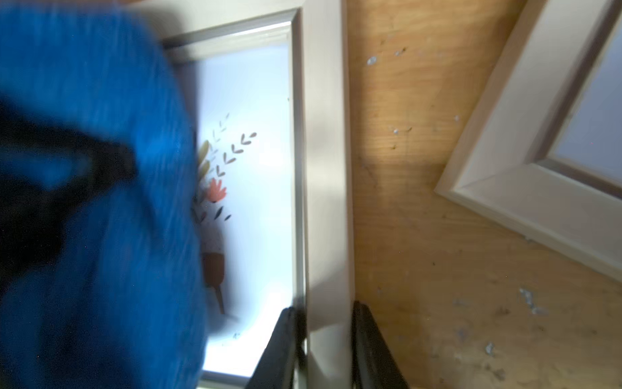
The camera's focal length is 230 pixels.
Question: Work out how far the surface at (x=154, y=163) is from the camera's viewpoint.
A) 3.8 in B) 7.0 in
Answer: A

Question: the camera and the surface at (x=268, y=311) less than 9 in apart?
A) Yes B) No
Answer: A

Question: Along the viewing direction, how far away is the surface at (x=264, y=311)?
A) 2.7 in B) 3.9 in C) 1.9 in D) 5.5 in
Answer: B

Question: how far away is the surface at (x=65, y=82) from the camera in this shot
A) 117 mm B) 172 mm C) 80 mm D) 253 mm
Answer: C

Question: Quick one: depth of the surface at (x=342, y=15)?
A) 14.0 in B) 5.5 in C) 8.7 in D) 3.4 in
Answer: D

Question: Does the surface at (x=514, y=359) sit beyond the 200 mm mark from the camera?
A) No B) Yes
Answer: A

